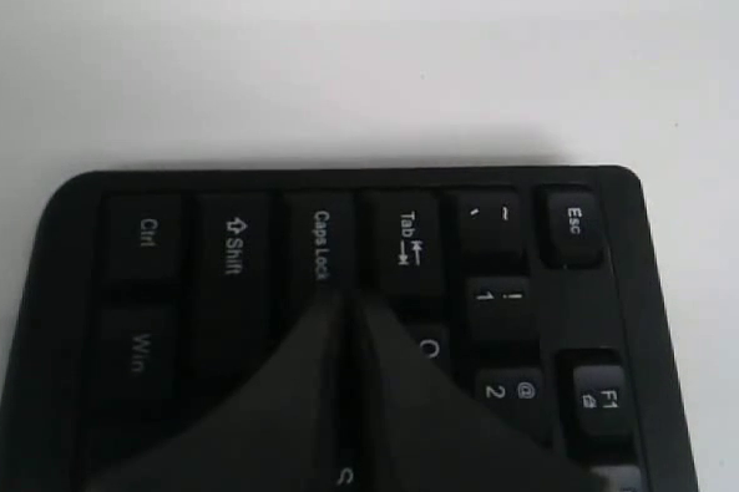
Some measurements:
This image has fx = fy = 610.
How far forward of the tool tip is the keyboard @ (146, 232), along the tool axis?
About 0.8 inches, forward only.

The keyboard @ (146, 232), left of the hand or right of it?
Hmm, left.

